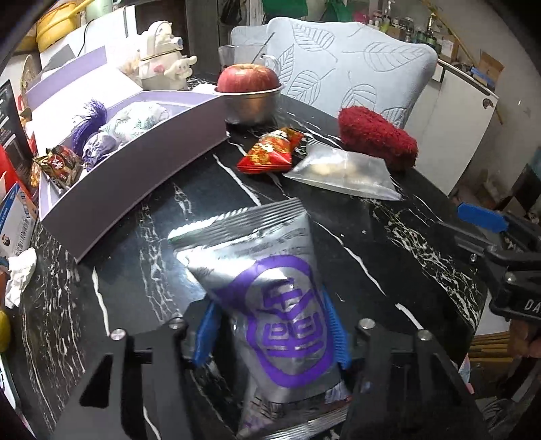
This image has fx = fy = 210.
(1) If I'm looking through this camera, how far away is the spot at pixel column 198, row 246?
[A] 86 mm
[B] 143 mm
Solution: A
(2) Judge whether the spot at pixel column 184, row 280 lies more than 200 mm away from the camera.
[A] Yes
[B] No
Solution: B
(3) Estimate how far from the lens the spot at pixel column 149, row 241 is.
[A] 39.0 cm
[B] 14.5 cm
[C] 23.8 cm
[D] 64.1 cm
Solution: B
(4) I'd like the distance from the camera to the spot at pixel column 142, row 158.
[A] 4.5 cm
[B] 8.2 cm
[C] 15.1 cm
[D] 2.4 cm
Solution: C
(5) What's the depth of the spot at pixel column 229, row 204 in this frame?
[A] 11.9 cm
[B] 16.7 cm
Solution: B
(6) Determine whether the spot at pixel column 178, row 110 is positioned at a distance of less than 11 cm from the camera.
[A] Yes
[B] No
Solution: B
